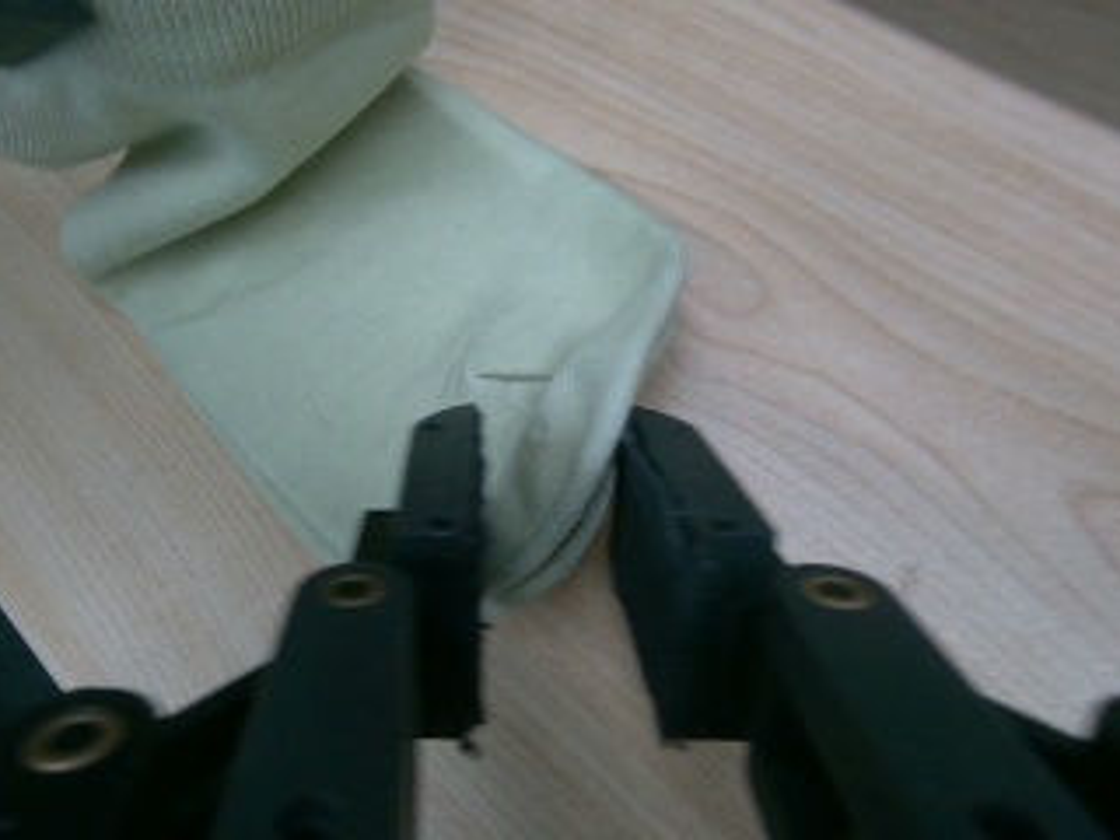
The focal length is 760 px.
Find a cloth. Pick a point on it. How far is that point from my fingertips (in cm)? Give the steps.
Where the fingertips would meet: at (541, 464), depth ≈ 11.2 cm
Cloth: at (439, 274), depth ≈ 12.9 cm
Forward = object depth - fingertip depth = 12.9 - 11.2 = 1.7 cm
Right of the fingertips ≈ -1.6 cm
Down from the fingertips ≈ -3.1 cm
Distance = √(forward² + right² + down²) = √(1.7² + (-1.6)² + (-3.1)²) = 3.9 cm
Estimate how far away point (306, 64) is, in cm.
10.0
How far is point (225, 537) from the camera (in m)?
0.138
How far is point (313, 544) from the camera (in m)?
0.117
